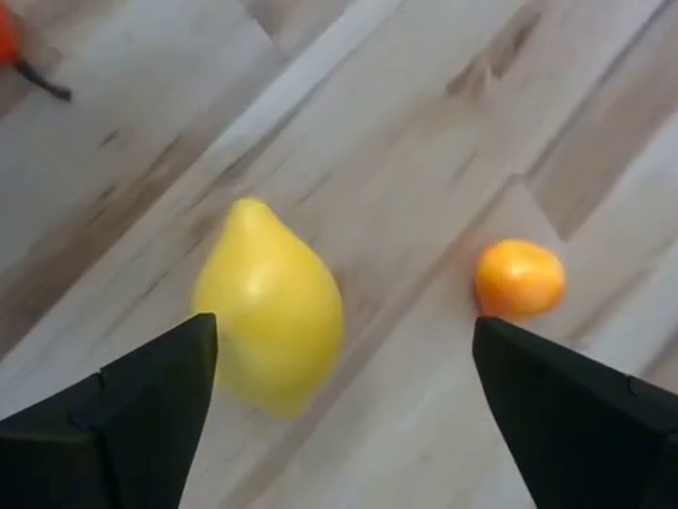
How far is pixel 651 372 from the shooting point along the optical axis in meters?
0.24

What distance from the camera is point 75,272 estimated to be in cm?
12.9

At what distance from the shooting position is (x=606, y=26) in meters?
0.19

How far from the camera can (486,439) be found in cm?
20.7

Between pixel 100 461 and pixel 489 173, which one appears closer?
pixel 100 461

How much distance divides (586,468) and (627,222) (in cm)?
18.0

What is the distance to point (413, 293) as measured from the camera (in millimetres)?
178

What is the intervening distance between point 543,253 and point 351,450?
0.10 metres

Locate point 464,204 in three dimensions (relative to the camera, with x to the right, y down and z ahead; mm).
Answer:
(47, -19, 180)

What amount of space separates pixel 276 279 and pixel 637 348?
20.4 centimetres

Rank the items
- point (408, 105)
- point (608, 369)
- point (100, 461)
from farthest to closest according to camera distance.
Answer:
point (408, 105) > point (608, 369) > point (100, 461)

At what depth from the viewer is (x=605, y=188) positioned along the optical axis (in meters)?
0.21

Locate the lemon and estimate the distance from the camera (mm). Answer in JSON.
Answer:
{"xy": [267, 324], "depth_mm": 119}

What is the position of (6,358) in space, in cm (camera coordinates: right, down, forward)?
(-9.8, 3.0, 12.5)

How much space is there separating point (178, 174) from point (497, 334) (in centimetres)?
10.0

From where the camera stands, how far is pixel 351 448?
7.04 inches

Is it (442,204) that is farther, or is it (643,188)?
(643,188)

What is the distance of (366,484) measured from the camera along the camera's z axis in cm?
18.5
